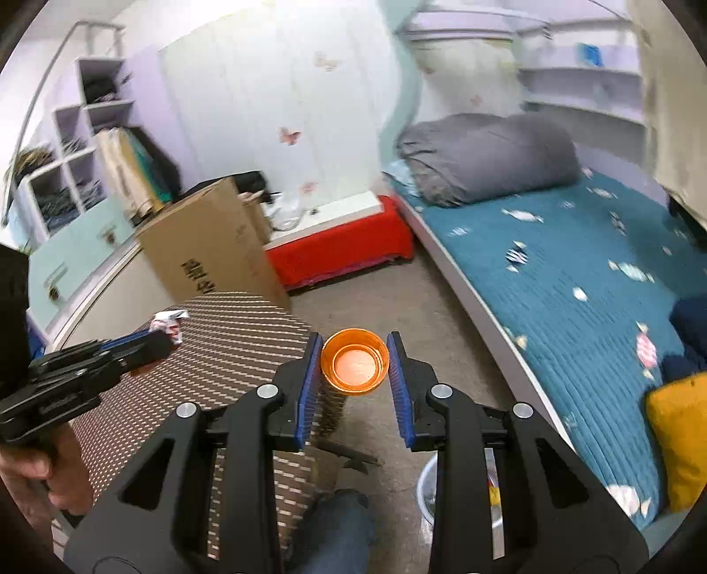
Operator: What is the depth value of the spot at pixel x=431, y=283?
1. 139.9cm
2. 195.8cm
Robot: 1
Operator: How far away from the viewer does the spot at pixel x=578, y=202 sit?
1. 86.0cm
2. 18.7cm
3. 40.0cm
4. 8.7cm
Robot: 1
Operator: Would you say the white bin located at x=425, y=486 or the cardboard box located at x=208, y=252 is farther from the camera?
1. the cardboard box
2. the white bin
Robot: 1
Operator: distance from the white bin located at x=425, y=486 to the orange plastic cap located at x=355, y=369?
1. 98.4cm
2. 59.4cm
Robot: 2
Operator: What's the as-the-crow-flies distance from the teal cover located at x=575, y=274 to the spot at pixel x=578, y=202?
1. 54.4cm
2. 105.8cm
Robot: 1
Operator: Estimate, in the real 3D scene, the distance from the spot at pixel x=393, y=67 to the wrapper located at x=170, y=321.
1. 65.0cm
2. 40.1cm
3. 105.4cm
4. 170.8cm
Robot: 4
